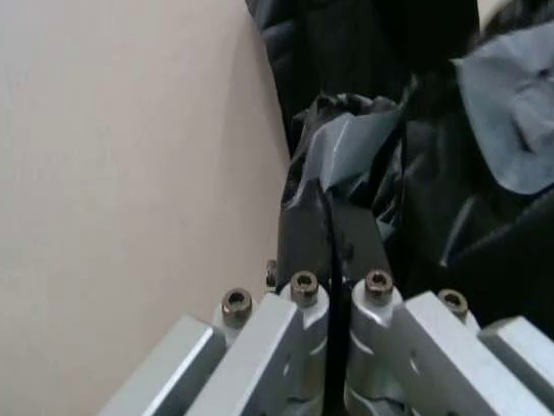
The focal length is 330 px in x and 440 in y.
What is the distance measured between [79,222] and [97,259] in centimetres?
3.6

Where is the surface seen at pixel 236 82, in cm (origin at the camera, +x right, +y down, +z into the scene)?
(-4.8, -11.2, 39.4)

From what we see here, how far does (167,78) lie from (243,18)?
0.333ft

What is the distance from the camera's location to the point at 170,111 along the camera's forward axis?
379mm

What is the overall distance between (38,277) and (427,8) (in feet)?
1.623

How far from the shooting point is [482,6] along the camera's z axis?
465 mm

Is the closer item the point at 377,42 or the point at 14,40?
the point at 14,40

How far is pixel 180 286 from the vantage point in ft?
1.334

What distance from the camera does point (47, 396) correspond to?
0.382 m

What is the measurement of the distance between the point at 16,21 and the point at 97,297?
0.226m

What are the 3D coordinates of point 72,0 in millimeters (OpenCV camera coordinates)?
(-208, -158, 340)

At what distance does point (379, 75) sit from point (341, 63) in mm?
57

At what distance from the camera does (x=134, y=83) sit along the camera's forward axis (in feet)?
1.199

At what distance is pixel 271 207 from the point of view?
16.74 inches

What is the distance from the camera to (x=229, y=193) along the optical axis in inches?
16.06

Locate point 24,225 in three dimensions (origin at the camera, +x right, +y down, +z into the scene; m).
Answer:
(-0.264, 0.014, 0.355)

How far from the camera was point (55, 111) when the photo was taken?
1.144 feet

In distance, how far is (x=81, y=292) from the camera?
1.239ft

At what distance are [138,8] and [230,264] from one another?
0.790 feet
